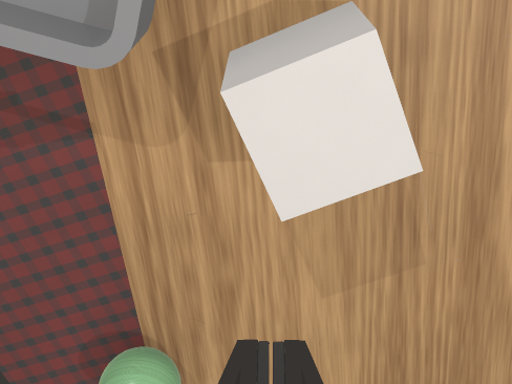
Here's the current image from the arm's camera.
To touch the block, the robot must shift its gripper 1.5 cm right, 2.9 cm up and 7.7 cm forward.
